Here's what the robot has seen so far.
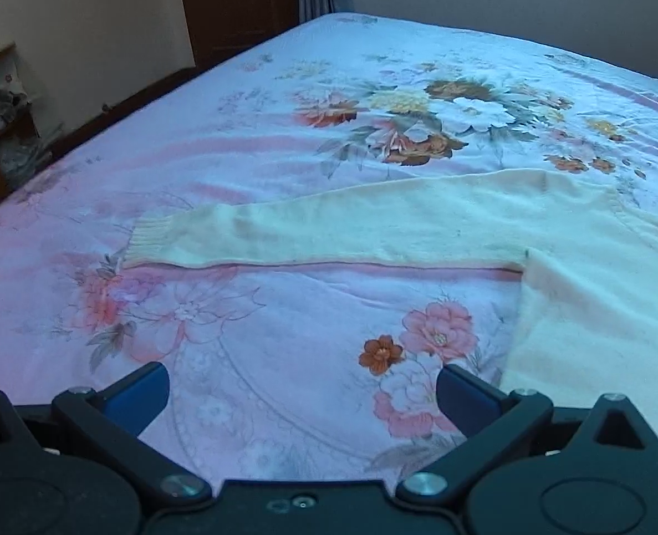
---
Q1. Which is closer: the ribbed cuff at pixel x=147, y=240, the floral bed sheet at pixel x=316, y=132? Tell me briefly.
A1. The ribbed cuff.

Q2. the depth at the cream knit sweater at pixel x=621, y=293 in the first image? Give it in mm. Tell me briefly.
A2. About 308 mm from the camera.

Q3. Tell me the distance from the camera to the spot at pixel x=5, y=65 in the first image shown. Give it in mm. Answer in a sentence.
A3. It's about 1259 mm away.

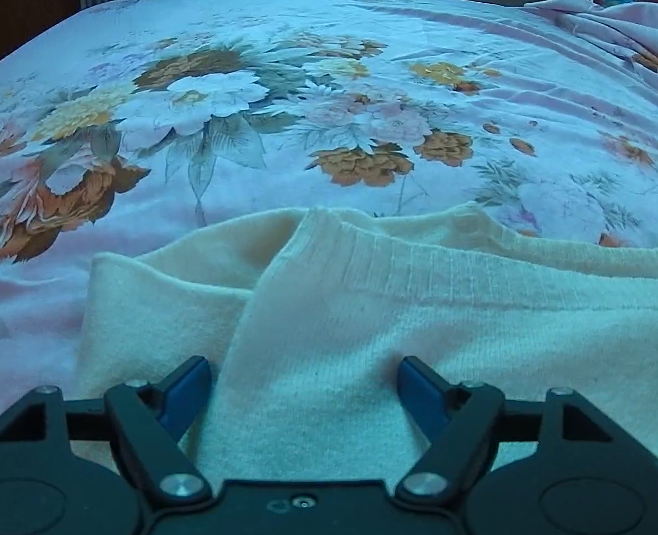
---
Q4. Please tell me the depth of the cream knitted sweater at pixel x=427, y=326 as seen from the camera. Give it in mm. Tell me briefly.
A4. 165 mm.

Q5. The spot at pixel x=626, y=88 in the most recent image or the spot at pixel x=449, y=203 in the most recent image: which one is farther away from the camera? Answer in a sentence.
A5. The more distant is the spot at pixel x=626, y=88 in the most recent image.

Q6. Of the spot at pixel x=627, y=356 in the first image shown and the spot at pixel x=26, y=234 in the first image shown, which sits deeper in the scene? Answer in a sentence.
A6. It's the spot at pixel x=26, y=234 in the first image shown.

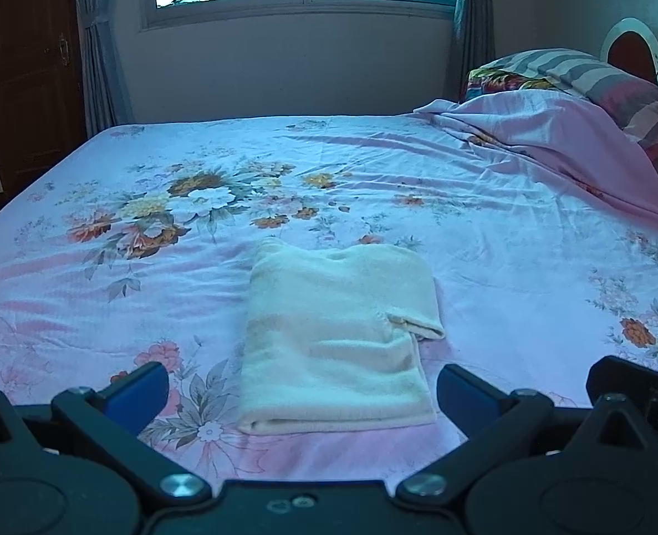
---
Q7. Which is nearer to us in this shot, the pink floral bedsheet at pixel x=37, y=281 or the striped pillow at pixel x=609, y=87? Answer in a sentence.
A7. It looks like the pink floral bedsheet is nearer.

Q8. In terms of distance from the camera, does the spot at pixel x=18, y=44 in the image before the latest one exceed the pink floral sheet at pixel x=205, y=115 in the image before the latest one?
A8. yes

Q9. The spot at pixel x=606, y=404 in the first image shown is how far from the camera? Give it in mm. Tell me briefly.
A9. Roughly 84 mm from the viewpoint.

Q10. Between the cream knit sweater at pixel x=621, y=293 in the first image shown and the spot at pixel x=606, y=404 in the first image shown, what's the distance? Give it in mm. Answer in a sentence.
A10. My estimate is 298 mm.

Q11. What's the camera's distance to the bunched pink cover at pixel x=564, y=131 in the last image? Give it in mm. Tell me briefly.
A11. Around 843 mm.

